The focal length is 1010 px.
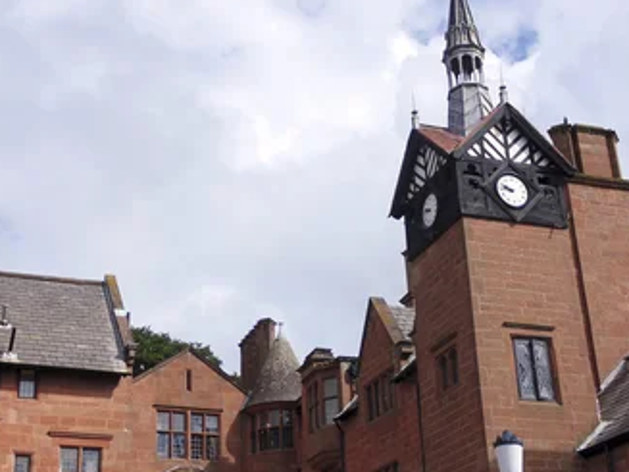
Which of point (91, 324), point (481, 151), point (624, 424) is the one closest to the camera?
point (624, 424)

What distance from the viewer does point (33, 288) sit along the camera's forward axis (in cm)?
3538

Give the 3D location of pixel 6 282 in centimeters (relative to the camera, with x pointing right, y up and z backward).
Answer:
(-1083, -162, -3530)

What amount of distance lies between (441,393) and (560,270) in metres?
4.64

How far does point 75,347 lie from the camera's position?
32.9 metres

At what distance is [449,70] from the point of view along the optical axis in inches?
1278

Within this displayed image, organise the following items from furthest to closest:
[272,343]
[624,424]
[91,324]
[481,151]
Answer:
[272,343]
[91,324]
[481,151]
[624,424]

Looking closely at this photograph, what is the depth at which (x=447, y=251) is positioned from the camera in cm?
2764

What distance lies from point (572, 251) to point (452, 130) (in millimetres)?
5697

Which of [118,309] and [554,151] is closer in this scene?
[554,151]

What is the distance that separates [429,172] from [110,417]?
12.8 meters

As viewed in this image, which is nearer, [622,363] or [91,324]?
[622,363]

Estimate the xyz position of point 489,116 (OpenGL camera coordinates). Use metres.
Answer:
(4.90, 3.34, -28.46)

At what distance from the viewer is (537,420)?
25041mm

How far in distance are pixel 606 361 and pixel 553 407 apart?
2.41 m

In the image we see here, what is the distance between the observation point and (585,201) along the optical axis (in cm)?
2887

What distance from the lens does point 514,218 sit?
90.2ft

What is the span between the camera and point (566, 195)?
28.6m

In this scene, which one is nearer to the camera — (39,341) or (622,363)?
(622,363)

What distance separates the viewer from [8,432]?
30765 mm

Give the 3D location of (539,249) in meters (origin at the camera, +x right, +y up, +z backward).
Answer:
(6.08, -0.37, -27.41)

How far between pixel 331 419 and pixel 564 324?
1062cm

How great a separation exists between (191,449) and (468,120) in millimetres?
15559
